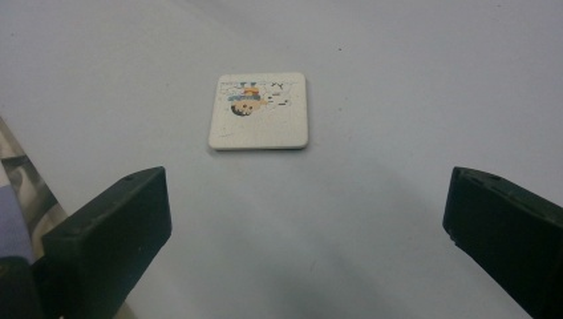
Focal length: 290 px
- Could you estimate how far the surface at (482, 17) is from the camera? Answer in a sentence.
- The z-distance from the camera to the surface at (482, 17) is 21.9 centimeters.
- The surface at (339, 166) further away than the surface at (114, 282)? Reply YES or NO.
- YES
- Distance of the surface at (372, 13) from the lens? Answer in a sentence.
- The camera sees the surface at (372, 13) at a depth of 22.7 centimeters.
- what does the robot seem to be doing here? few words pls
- reaching to pick something up
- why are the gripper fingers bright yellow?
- The gripper fingers aren't yellow, they're a very dark, nearly black color.
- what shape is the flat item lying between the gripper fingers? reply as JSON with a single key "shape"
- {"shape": "rounded square"}
- Can you tell how far the tile at pixel (259, 110) is from the camera? Answer in a sentence.
- The scene depth at the tile at pixel (259, 110) is 17.6 centimeters.
